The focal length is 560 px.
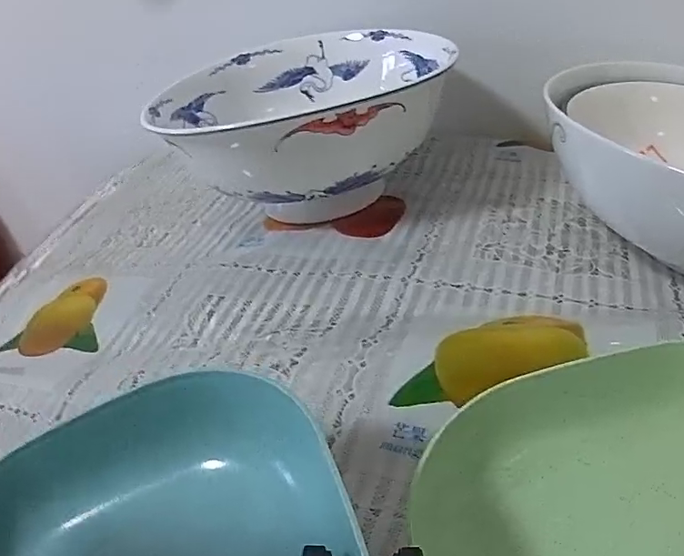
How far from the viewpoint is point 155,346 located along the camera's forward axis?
25.3 cm

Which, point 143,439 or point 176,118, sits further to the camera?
point 176,118

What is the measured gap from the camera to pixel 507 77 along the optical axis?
1.192 feet

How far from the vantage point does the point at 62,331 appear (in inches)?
11.17

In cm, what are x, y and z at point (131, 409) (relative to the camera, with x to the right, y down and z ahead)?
(-6.7, 3.9, 16.6)

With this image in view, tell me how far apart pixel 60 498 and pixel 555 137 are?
25.1cm

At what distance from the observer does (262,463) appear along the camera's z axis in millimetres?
156

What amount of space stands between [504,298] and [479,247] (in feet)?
0.13

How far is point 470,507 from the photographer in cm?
15.0

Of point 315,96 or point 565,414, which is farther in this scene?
point 315,96

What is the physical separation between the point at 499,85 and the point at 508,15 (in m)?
0.05

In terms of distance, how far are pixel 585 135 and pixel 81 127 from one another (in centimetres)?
46.8

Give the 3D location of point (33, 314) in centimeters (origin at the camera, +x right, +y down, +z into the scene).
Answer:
(-18.9, 1.2, 30.8)

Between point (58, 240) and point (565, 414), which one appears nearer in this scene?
point (565, 414)

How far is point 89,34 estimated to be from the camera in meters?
0.44

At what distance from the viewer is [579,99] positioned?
282 millimetres

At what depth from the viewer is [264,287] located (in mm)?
275

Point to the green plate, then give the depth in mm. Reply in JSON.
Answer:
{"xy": [665, 520], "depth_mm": 139}
